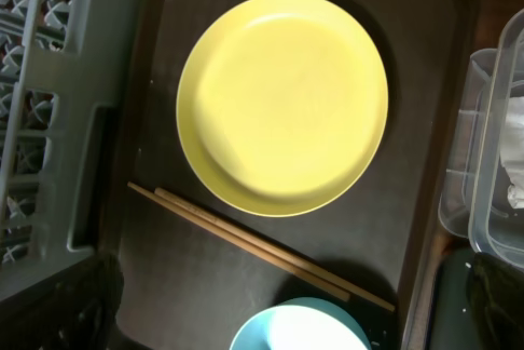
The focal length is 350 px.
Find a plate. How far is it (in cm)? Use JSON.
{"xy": [283, 102], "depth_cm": 30.7}
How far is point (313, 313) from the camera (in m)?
0.277
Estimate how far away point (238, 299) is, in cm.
31.9
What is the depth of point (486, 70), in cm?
26.0
